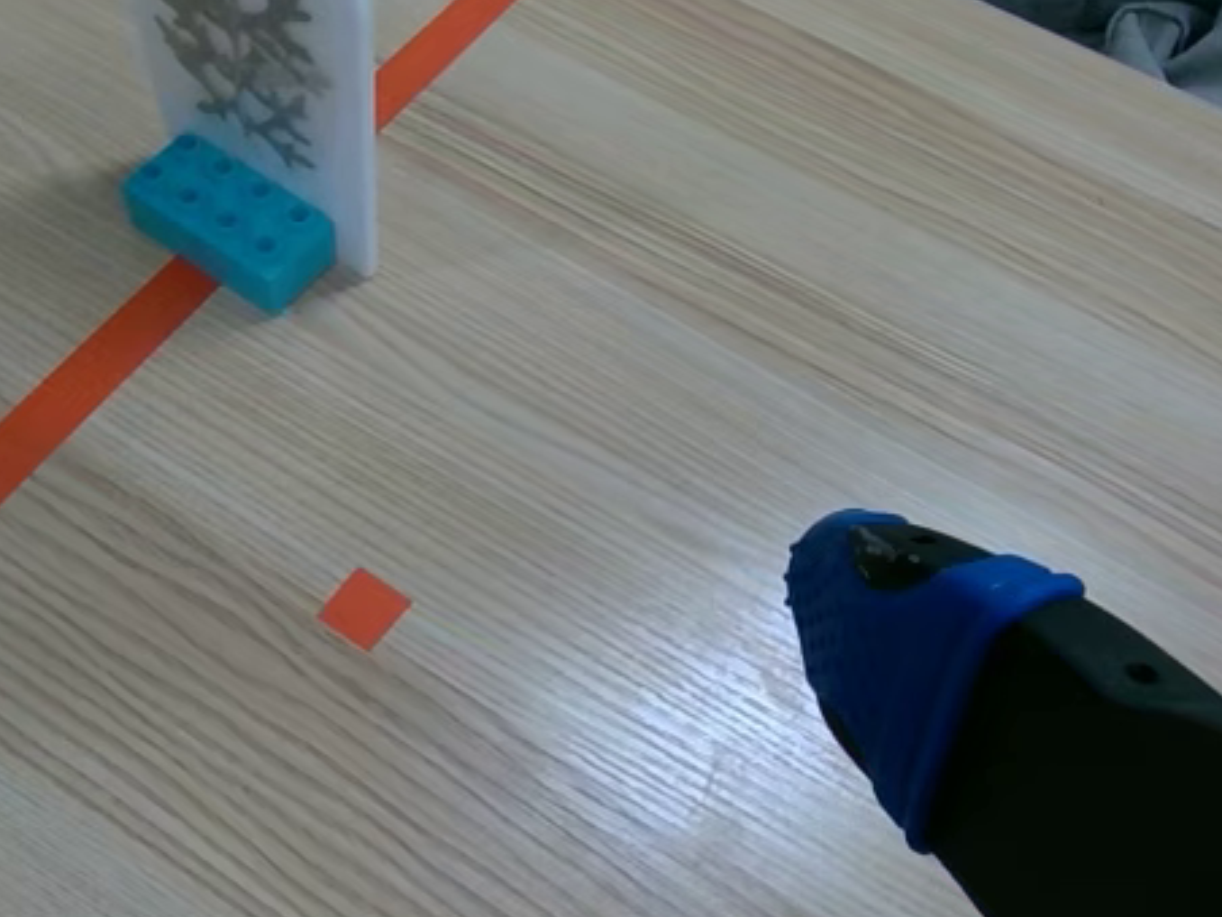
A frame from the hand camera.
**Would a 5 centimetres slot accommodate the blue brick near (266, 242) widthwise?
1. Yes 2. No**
1

